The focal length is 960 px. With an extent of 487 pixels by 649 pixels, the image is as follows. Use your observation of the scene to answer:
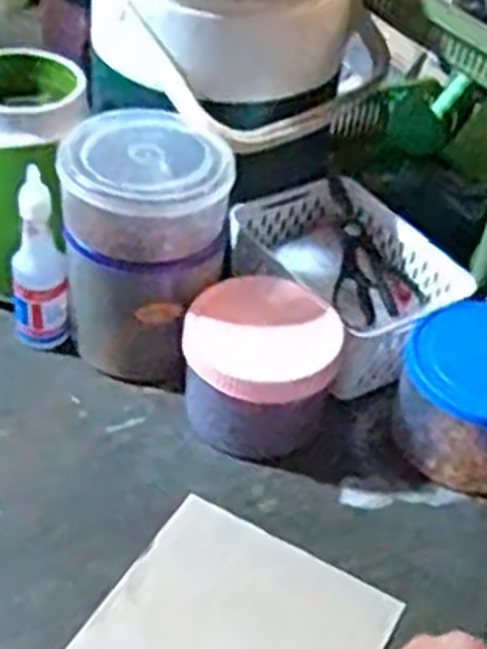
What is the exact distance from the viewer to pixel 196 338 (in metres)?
0.769

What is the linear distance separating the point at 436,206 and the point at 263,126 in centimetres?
37.8

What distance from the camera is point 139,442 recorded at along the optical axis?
31.58 inches

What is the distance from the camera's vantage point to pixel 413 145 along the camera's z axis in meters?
1.166

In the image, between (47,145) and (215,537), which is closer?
(215,537)

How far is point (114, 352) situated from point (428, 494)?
0.972 ft

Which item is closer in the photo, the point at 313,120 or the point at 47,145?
the point at 47,145

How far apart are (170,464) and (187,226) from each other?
0.640ft

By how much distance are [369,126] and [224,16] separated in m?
0.388

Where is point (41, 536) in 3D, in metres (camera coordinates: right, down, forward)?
(-0.155, 0.162, 0.717)

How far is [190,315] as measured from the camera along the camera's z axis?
771 mm

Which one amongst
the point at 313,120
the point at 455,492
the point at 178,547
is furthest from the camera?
the point at 313,120

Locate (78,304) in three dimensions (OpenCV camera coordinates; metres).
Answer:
(-0.143, -0.017, 0.830)

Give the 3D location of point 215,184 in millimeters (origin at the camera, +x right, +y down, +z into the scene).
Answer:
(-22, -109, 757)

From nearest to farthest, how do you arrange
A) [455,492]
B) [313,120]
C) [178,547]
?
1. [178,547]
2. [455,492]
3. [313,120]

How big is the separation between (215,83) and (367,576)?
1.410 feet

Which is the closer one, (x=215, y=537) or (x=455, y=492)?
(x=215, y=537)

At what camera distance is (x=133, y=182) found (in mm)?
770

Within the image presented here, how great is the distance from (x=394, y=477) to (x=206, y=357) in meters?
0.194

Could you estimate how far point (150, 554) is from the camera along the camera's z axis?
0.713m

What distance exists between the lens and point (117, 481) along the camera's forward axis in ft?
2.508

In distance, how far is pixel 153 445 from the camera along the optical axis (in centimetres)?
80.0

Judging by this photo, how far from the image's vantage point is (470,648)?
49.1 cm
